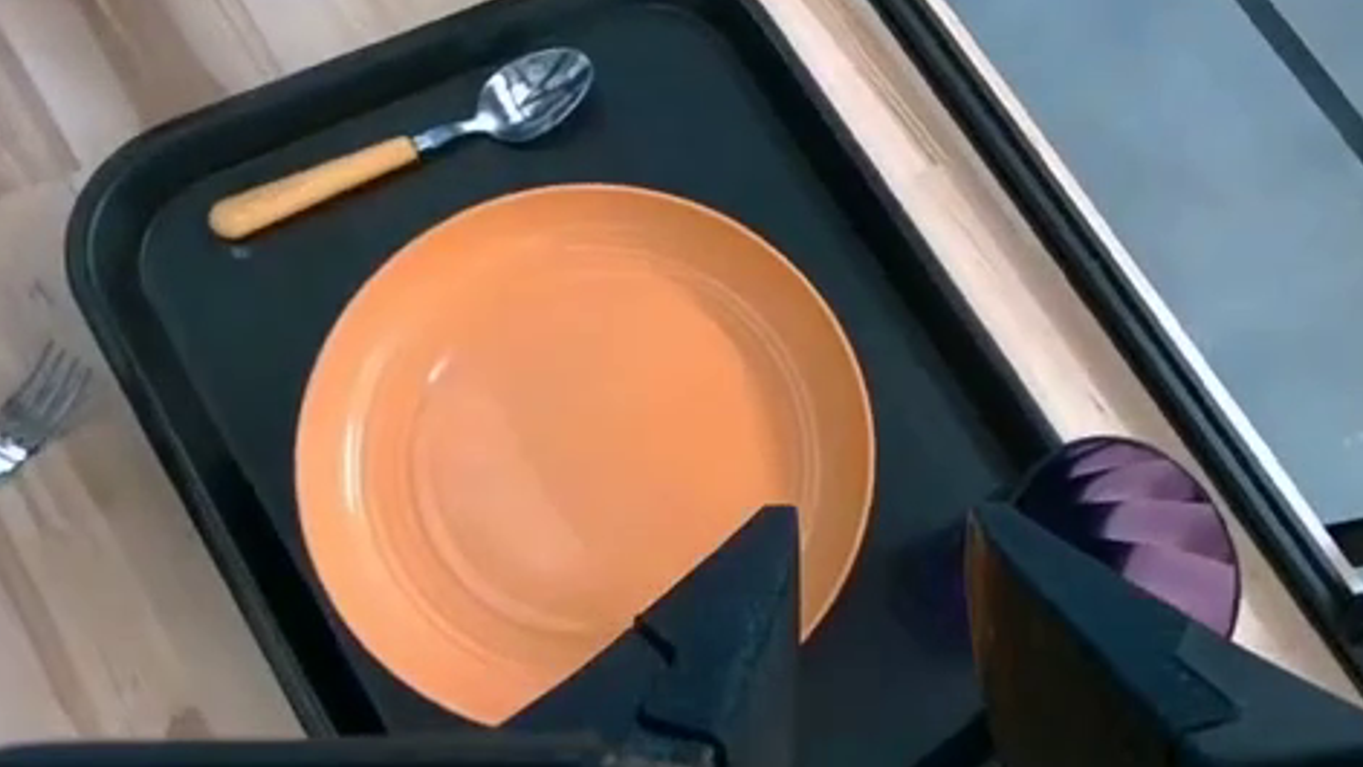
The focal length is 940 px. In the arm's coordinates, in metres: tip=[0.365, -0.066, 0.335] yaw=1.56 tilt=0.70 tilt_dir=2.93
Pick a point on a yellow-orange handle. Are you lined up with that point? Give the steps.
Yellow-orange handle: pixel (250, 209)
Where the gripper would land if it went straight down: (702, 657)
Error right in the image ~ -0.221 m
Error up in the image ~ 0.199 m
Image right, in the arm's axes = (cos(yaw), sin(yaw)) = (cos(1.56), sin(1.56)) = (0.011, 1.000)
Image up, in the arm's axes = (-sin(yaw), cos(yaw)) = (-1.000, 0.011)
Move = error right * image right + error up * image up = -0.221 * (0.011, 1.000) + 0.199 * (-1.000, 0.011) = (-0.201, -0.219) m
New position = tip + move = (0.365, -0.066) + (-0.201, -0.219) = (0.164, -0.285) m
Distance to move = sqrt((-0.201)**2 + (-0.219)**2) = 0.297 m
Lined up (within 0.02 m)? 0.297 >= 0.02, so no
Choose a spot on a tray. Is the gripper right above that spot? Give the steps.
Tray: pixel (707, 123)
Where the gripper would land if it went straight down: (702, 657)
Error right in the image ~ -0.008 m
Error up in the image ~ 0.280 m
Image right, in the arm's axes = (cos(yaw), sin(yaw)) = (cos(1.56), sin(1.56)) = (0.011, 1.000)
Image up, in the arm's axes = (-sin(yaw), cos(yaw)) = (-1.000, 0.011)
Move = error right * image right + error up * image up = -0.008 * (0.011, 1.000) + 0.280 * (-1.000, 0.011) = (-0.280, -0.005) m
New position = tip + move = (0.365, -0.066) + (-0.280, -0.005) = (0.085, -0.071) m
Distance to move = sqrt((-0.280)**2 + (-0.005)**2) = 0.280 m
Lined up (within 0.02 m)? 0.280 >= 0.02, so no
